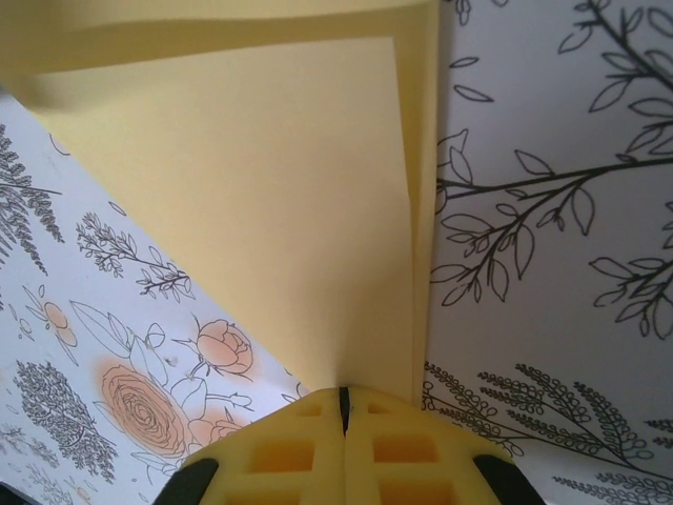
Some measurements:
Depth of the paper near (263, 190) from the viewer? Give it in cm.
7.6 centimetres

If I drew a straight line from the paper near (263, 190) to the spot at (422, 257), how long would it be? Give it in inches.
1.2 inches

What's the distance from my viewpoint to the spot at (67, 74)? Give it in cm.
8.4 centimetres

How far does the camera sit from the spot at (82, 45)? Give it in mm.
80 millimetres

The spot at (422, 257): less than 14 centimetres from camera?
Yes

